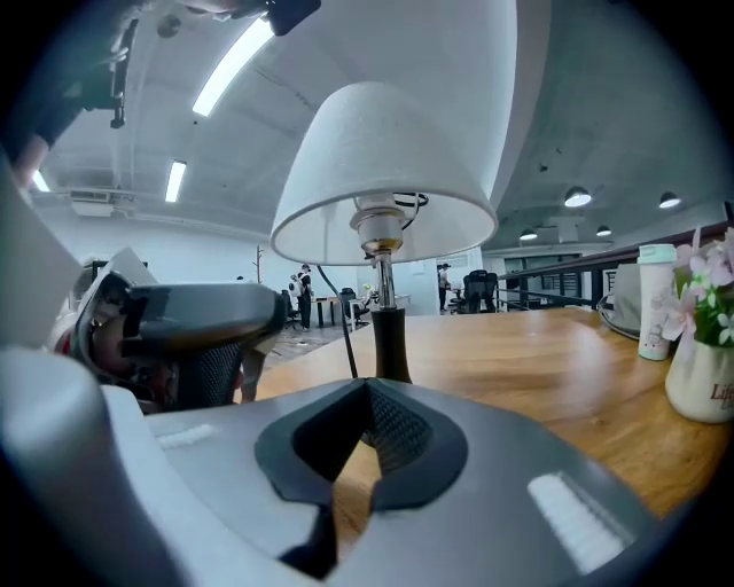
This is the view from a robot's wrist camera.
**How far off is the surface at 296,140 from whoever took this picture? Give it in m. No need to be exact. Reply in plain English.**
The camera sees the surface at 296,140 at a depth of 2.2 meters.

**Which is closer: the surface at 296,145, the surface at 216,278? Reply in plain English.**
Comparing the surface at 296,145 with the surface at 216,278, the nearer to the camera is the surface at 296,145.

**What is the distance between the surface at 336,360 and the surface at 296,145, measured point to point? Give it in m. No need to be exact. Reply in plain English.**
Going straight from the surface at 336,360 to the surface at 296,145 covers 3.5 meters.

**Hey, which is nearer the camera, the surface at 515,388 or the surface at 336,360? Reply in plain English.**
When the surface at 515,388 and the surface at 336,360 are compared by distance to the camera, the closer is the surface at 515,388.

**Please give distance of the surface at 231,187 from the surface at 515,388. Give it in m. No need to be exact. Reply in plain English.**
distance from the surface at 231,187 to the surface at 515,388 is roughly 4.9 meters

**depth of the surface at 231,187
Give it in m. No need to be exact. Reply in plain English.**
From the viewpoint of this photo, the surface at 231,187 is 2.9 meters away.

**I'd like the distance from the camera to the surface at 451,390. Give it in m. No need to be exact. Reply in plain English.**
From the lens, the surface at 451,390 is about 0.2 meters away.

